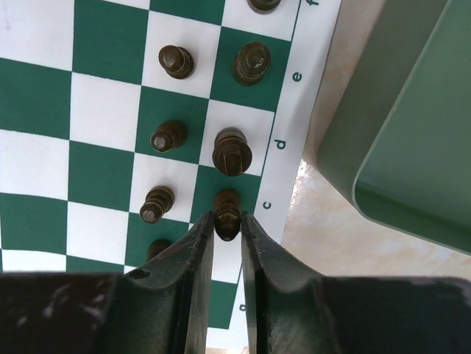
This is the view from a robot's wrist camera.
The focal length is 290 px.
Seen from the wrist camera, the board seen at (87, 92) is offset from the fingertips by 0.076 m to the left.
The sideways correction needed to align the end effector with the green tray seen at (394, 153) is 0.096 m to the right.
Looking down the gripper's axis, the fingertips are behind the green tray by 0.038 m.
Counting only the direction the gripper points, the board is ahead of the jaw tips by 0.055 m.
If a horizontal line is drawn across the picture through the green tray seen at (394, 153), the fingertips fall below it.
